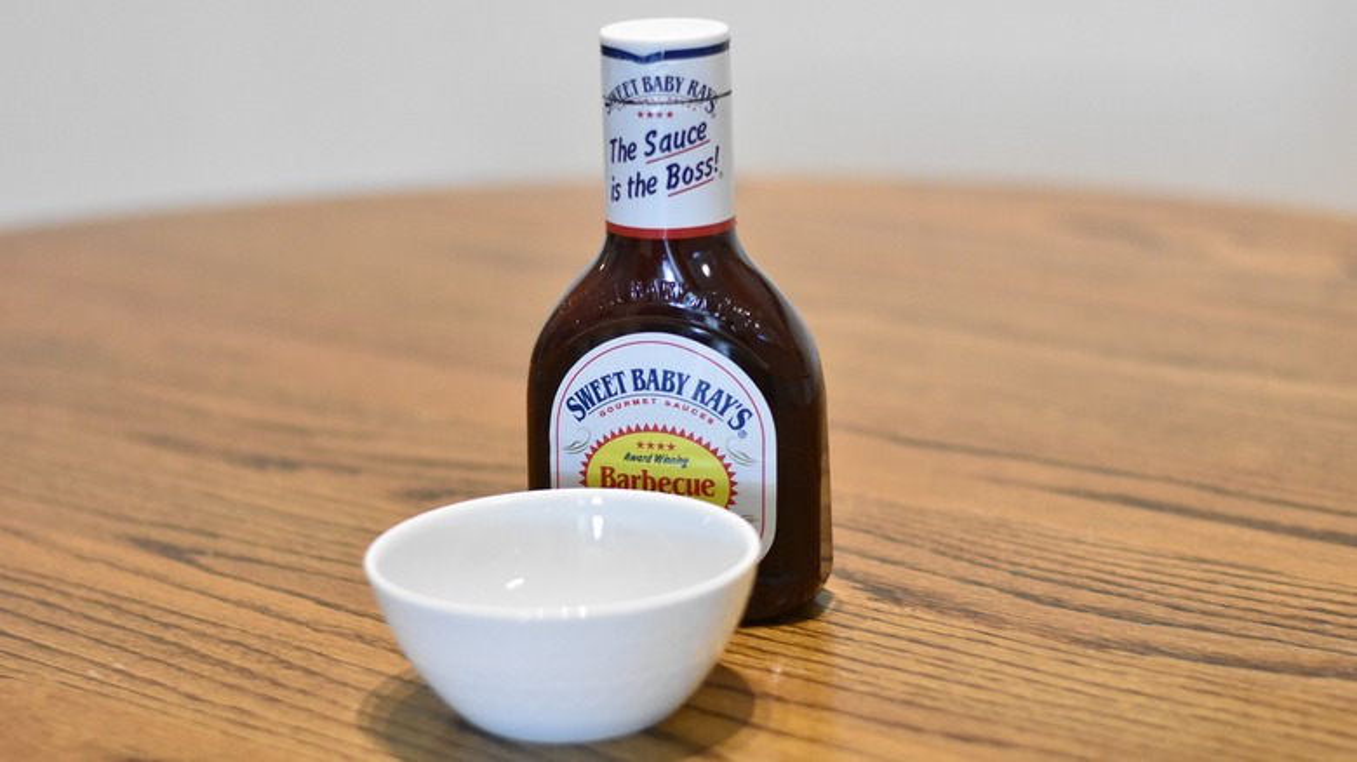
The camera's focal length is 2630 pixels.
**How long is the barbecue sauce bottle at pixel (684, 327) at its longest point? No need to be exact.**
I'd put the barbecue sauce bottle at pixel (684, 327) at 20 centimeters.

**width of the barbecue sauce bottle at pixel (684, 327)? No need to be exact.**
Looks like 9 centimeters.

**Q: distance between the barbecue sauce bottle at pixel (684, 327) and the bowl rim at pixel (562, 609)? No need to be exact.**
The distance is about 13 centimeters.

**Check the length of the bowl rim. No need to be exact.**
I'd put the bowl rim at 12 centimeters.

